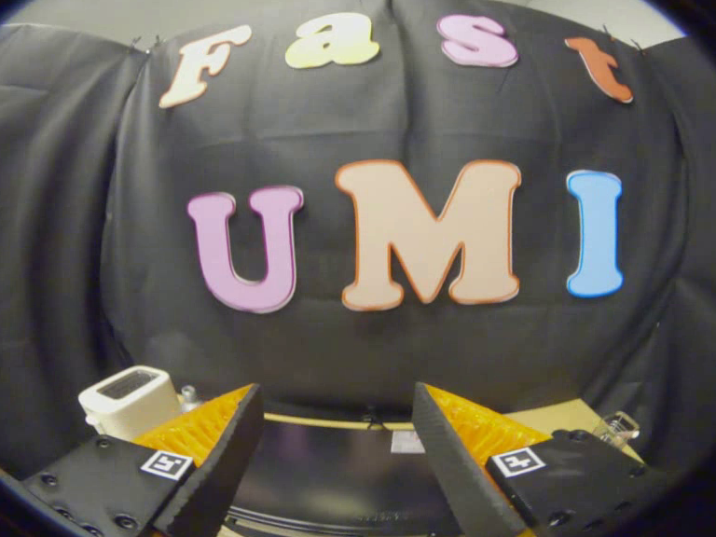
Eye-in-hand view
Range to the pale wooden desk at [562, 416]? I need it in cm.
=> 52.8 cm
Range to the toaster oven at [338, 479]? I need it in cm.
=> 36.4 cm
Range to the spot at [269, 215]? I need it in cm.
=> 60.5 cm
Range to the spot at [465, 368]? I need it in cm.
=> 60.0 cm
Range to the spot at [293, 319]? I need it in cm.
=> 63.6 cm
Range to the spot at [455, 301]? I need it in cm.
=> 58.1 cm
